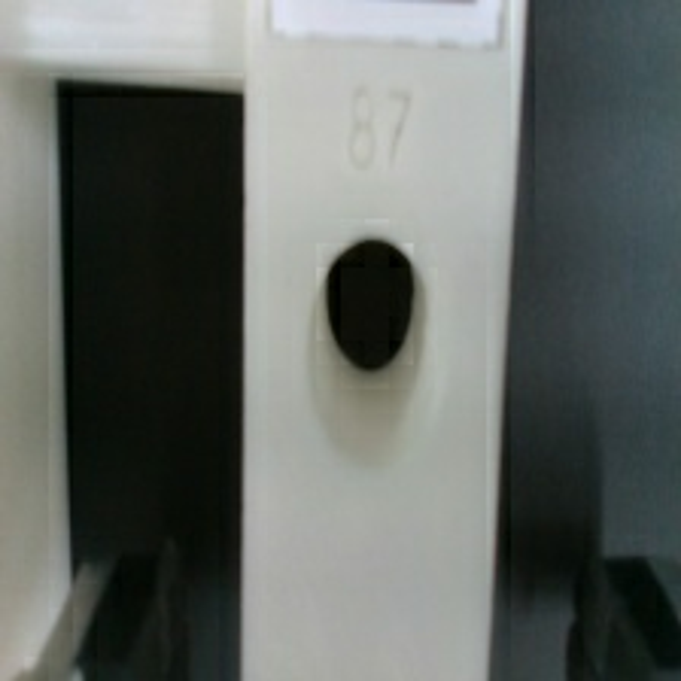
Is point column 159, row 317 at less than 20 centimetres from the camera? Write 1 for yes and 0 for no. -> 1
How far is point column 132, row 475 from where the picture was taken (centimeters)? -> 9.0 centimetres
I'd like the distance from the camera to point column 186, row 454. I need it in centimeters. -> 9.0 centimetres
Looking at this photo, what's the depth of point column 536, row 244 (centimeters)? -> 8.4 centimetres
